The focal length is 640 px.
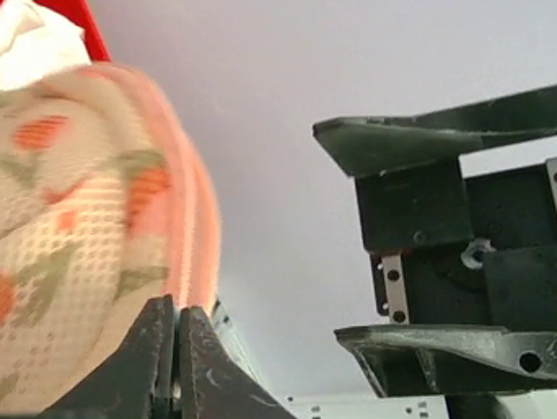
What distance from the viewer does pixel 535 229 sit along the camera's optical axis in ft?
1.018

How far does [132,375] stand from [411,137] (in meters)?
0.205

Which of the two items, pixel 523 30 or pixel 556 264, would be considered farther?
pixel 523 30

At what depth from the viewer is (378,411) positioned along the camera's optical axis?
0.897 m

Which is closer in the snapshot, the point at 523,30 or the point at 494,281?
the point at 494,281

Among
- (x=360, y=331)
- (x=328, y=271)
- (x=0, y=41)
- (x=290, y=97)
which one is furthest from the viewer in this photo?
(x=328, y=271)

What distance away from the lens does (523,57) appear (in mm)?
765

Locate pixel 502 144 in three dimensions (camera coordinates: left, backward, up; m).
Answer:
(-0.098, -0.299, 0.029)

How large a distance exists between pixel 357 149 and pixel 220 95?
0.594 meters

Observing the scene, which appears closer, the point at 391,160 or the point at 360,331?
the point at 360,331

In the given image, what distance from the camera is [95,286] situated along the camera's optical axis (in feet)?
0.532

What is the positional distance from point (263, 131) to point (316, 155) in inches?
3.07

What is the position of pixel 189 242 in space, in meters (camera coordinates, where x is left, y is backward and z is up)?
(0.024, -0.166, -0.009)

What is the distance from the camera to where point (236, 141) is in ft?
2.853

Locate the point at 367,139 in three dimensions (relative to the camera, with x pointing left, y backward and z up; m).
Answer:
(-0.035, -0.269, 0.029)

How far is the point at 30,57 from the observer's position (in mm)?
669

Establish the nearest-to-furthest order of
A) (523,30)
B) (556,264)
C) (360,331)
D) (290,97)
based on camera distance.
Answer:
(360,331)
(556,264)
(523,30)
(290,97)

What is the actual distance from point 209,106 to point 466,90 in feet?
1.050

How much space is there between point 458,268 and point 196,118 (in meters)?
0.606

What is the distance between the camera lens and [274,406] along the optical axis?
0.278 feet

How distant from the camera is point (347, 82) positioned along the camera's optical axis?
811 mm

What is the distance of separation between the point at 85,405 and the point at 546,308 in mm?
247

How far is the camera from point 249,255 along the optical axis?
94.0 cm
